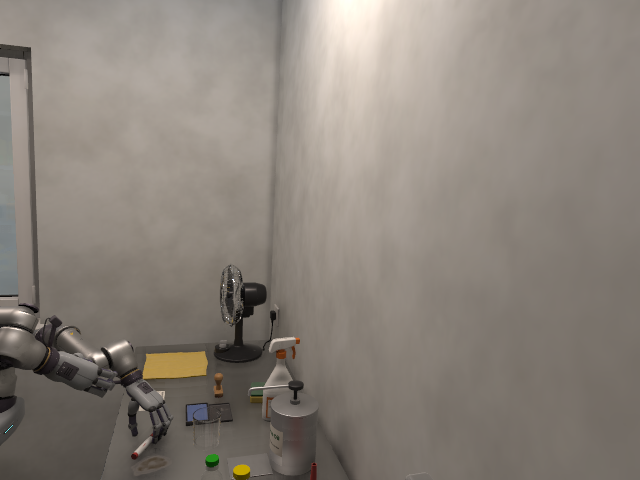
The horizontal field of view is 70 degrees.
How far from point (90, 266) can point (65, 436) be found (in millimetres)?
816

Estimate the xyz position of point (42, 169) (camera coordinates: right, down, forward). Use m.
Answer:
(-1.177, -0.299, 1.923)

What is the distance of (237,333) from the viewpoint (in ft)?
6.397

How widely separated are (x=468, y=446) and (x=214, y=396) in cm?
109.7

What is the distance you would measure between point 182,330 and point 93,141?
0.949 meters

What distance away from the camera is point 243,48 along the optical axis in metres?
2.081

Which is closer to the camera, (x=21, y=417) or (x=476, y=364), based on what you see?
(x=476, y=364)

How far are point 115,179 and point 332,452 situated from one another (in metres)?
1.469

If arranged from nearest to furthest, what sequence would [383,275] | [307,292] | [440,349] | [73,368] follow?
[440,349] < [383,275] < [73,368] < [307,292]

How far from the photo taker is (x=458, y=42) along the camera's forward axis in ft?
2.444

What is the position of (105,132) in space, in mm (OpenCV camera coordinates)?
(-932, -467, 1971)

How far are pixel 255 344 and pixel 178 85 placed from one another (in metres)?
1.213

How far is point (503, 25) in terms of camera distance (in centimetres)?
64.0

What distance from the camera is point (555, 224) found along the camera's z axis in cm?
54.7

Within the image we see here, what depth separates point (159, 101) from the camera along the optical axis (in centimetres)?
201.3

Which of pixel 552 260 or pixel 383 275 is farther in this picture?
pixel 383 275

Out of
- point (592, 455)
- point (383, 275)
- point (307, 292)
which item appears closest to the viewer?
point (592, 455)

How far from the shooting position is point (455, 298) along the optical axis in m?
0.745

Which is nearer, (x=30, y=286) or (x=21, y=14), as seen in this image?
(x=21, y=14)

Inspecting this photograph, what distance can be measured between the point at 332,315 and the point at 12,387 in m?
1.230

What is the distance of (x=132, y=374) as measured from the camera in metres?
1.321

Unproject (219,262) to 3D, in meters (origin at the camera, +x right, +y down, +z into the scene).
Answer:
(-0.487, 0.109, 2.196)

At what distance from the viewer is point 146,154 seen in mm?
2031
